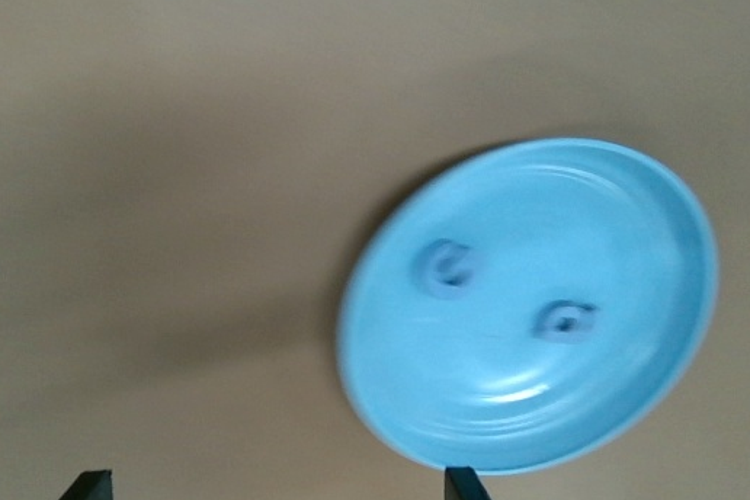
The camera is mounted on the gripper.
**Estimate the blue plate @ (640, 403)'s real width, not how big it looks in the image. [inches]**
7.9

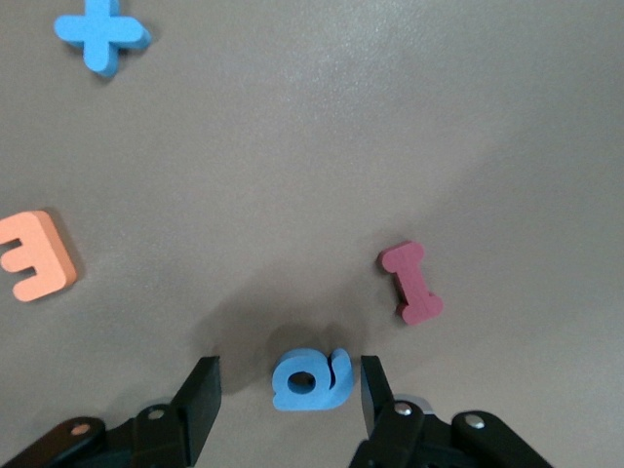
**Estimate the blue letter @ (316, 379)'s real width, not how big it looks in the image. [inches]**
1.3

